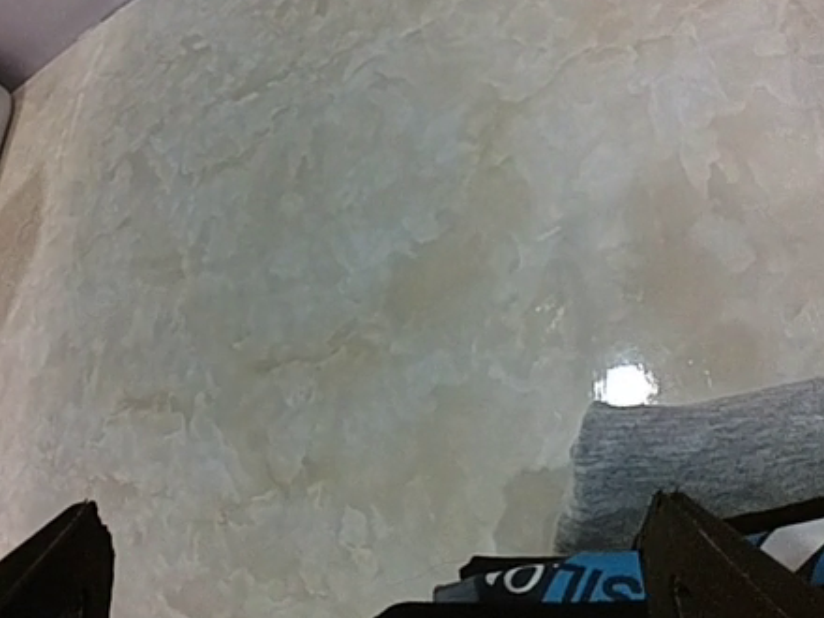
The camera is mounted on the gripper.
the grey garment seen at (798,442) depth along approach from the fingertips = 3.9 cm
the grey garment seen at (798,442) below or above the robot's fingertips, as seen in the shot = above
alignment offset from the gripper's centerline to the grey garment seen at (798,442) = right by 11.7 cm; down by 2.8 cm
